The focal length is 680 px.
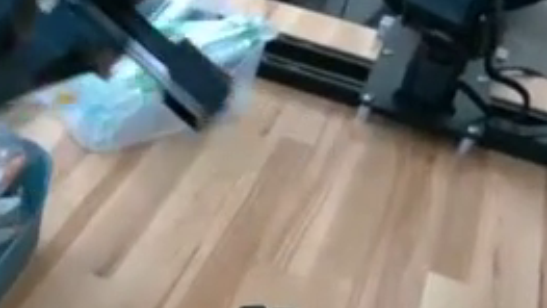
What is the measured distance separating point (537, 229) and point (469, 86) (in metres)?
0.172

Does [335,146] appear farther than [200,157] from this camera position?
Yes

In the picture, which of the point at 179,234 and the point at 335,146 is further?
the point at 335,146

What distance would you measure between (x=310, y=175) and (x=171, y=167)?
0.133m

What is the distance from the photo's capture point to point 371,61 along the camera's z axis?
2.641ft

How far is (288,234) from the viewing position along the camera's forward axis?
58.4cm

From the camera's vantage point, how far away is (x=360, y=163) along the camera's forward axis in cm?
68.4

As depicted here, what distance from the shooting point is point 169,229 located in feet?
1.841

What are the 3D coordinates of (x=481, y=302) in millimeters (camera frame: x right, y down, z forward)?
(168, 122, 557)

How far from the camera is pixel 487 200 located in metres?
0.669

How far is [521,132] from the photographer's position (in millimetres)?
734

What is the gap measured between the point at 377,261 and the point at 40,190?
0.282m

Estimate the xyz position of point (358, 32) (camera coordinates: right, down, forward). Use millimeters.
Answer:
(105, -152, 896)

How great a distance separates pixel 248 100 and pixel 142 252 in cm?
25.4

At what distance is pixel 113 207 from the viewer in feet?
1.878

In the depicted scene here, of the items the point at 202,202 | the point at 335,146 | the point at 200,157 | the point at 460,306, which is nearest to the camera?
the point at 460,306

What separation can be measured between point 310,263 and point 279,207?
2.77 inches

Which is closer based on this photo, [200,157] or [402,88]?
[200,157]

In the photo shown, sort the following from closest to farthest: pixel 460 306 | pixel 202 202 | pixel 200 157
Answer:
pixel 460 306 < pixel 202 202 < pixel 200 157

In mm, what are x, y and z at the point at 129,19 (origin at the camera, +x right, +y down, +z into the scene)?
(-68, -62, 321)

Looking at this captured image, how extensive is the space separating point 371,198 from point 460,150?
144 millimetres

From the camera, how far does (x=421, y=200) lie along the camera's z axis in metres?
0.651

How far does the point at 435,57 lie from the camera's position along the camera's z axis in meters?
0.707
